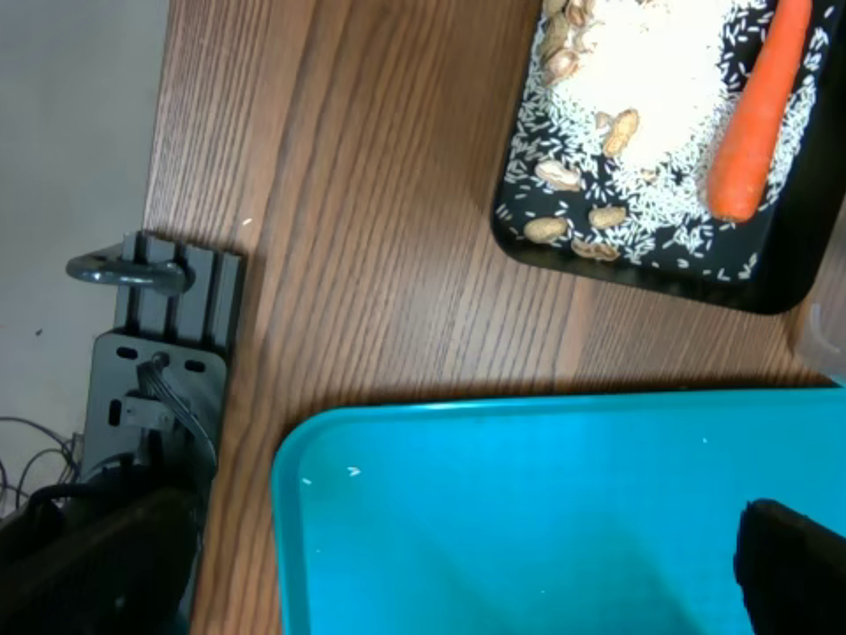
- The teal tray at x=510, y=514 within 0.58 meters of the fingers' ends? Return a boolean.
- True
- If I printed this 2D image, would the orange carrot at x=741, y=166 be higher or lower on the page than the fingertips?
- Higher.
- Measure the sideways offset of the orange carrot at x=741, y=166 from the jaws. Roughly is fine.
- 0.15 meters right.
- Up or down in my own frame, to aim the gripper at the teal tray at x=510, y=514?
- Down.
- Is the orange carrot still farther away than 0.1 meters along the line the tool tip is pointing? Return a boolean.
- True
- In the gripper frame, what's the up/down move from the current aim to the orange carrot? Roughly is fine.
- 0.01 meters up.
